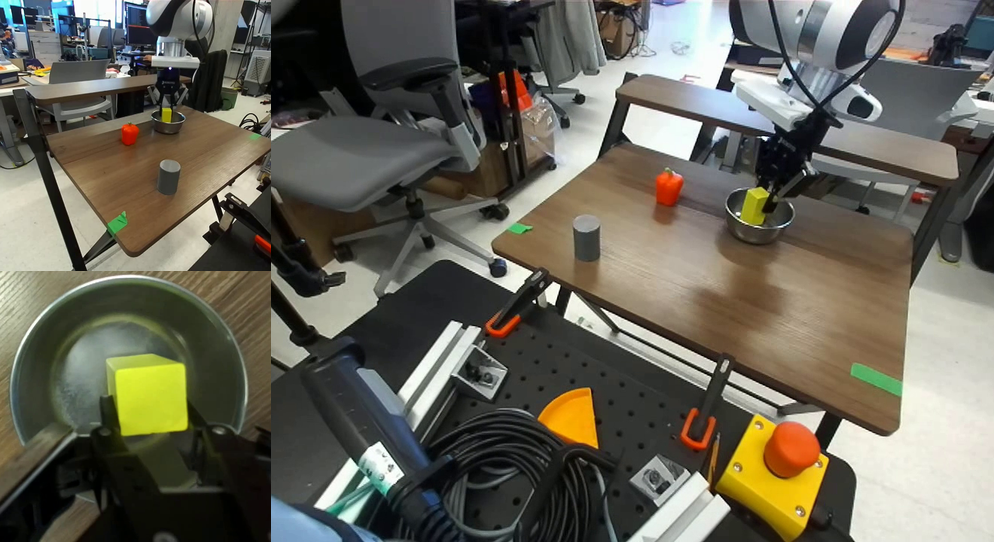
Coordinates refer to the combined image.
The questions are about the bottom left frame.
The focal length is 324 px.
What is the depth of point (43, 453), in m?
0.112
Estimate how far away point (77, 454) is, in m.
0.116
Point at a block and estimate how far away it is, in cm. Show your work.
Pixel: (151, 399)
Opposite edges: (112, 397), (186, 391)
Size in the image = √((186 − 112)² + (397 − 391)²) = 74 px
Real size ≈ 3.3 cm
Distance = focal length × real size ÷ size in the image = 324 × 3.3 ÷ 74 = 14.4 cm
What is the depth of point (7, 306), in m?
0.212
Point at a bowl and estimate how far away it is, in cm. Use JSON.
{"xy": [82, 369], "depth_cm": 21.0}
